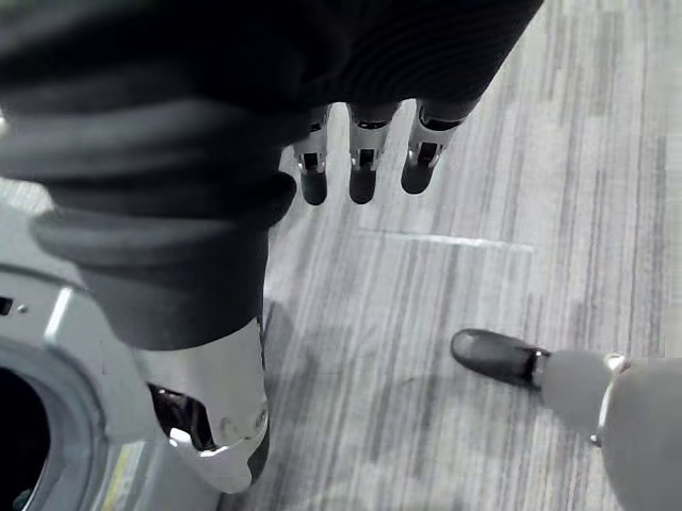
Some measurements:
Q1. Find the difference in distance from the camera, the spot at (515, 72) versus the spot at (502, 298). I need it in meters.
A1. The spot at (515, 72) is 0.094 meters farther back.

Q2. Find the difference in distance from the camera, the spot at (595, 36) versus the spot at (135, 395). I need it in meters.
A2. The spot at (595, 36) is 0.170 meters farther back.

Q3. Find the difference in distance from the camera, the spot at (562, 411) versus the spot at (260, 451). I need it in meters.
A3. The spot at (562, 411) is 0.257 meters farther back.

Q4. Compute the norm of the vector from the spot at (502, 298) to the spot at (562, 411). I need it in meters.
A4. Around 0.210 meters, point to point.

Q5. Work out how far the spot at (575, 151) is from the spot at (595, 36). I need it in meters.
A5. 0.239 meters

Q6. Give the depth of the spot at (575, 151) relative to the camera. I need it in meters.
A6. That's 0.535 meters.

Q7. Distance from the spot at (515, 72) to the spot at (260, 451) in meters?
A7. 0.767 meters or so.

